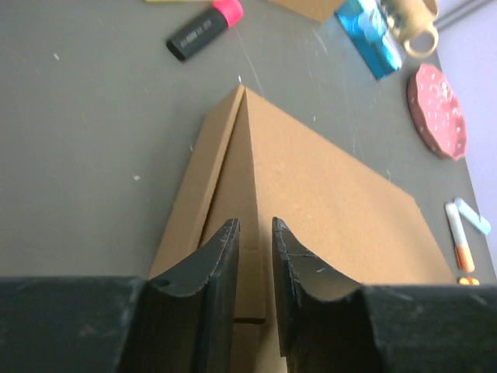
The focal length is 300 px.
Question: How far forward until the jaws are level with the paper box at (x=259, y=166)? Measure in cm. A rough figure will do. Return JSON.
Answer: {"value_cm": 5}

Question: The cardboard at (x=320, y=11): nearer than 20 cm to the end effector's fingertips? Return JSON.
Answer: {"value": false}

